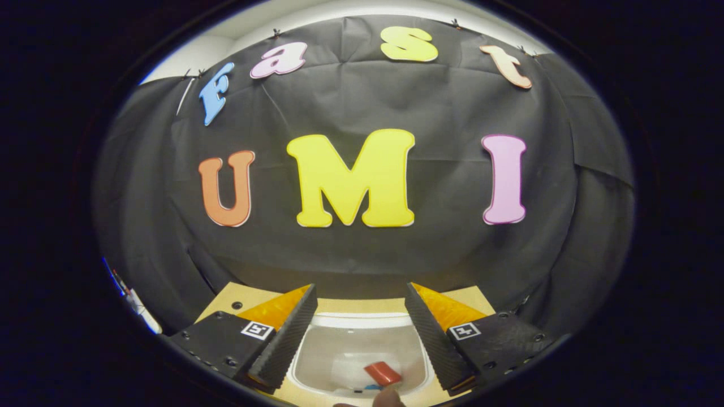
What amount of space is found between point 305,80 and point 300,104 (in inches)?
4.28

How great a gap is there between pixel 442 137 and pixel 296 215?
19.43 inches

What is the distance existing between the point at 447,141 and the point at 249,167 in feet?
1.988

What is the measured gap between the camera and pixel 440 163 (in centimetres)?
44.3

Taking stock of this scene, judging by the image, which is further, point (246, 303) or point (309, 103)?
point (246, 303)

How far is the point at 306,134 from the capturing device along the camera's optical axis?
0.454 m

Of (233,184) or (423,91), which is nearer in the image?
(423,91)

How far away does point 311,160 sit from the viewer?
47.0 centimetres

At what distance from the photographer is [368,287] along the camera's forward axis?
0.572 meters

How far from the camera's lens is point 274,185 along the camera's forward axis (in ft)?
1.631

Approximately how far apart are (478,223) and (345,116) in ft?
1.705

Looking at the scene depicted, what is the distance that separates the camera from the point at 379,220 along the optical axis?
49.8 cm

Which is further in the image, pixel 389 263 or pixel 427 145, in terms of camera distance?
pixel 389 263

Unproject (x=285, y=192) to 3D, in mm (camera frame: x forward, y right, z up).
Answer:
(500, -230, 59)

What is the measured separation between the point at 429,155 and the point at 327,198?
311 millimetres

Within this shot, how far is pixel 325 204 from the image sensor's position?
1.639ft

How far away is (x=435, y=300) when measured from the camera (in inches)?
4.20

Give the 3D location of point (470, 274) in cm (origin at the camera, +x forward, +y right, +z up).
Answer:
(54.8, 40.5, -27.5)

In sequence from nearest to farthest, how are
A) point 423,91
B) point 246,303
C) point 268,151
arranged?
point 423,91
point 268,151
point 246,303

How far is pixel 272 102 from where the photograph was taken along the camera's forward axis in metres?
0.430

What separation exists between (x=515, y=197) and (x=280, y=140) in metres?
0.738

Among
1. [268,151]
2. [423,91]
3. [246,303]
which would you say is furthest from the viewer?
[246,303]

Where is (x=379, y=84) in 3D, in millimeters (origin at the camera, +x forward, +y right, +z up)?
(402, 48, 414)
